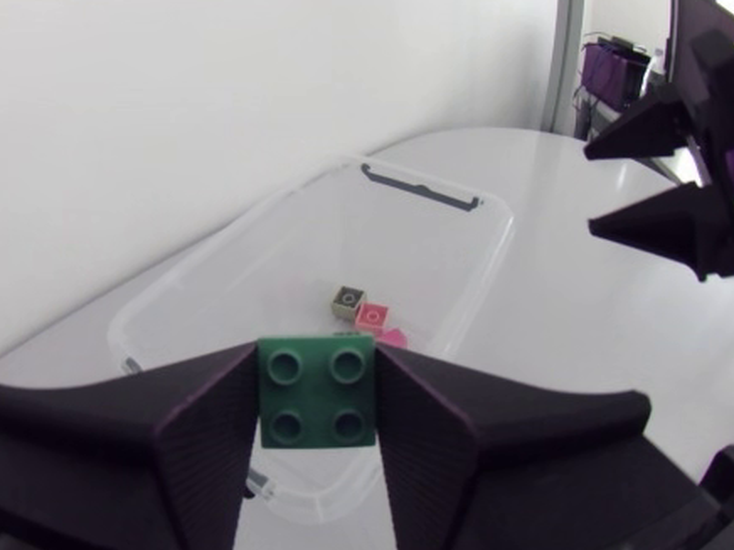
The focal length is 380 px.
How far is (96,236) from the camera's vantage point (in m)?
0.416

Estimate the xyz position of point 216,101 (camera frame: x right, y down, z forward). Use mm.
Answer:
(-201, -237, 453)

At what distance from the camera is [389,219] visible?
38.2 cm

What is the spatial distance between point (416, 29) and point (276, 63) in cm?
34.5

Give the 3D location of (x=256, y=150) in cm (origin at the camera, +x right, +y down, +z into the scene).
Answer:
(-16.8, -19.3, 54.9)

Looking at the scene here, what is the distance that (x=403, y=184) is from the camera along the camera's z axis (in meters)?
0.356

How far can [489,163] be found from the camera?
0.717 m

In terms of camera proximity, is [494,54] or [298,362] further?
[494,54]

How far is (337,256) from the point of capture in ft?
1.391

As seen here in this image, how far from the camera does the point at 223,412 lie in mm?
66

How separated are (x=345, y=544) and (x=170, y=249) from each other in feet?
1.531

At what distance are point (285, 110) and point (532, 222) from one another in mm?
437

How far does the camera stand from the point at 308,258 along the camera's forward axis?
1.241ft

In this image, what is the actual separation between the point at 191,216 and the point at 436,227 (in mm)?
369

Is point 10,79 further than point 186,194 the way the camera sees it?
No

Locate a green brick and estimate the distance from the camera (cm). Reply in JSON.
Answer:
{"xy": [319, 392], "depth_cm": 9.7}

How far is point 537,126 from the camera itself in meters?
1.404

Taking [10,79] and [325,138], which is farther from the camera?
[325,138]
